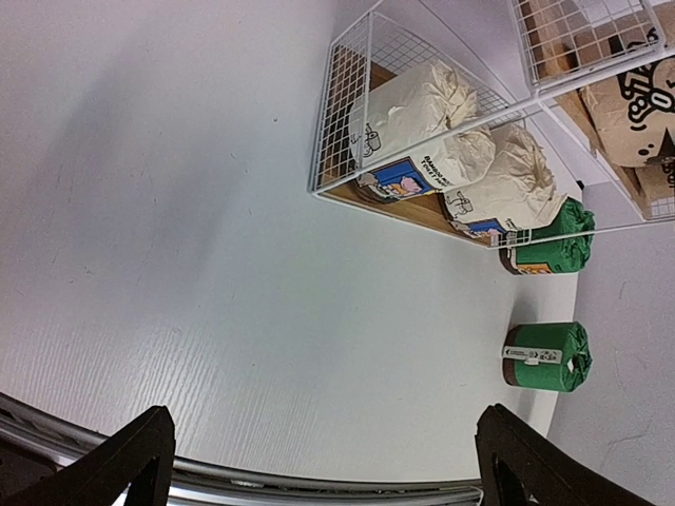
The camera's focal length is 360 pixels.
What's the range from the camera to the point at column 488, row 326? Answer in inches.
19.5 inches
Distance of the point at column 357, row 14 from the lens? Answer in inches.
16.5 inches
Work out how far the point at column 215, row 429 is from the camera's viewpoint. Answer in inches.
11.2 inches
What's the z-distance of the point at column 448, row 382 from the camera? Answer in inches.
17.3 inches
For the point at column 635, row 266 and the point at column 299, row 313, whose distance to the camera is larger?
The point at column 635, row 266
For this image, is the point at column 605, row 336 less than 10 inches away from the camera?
No
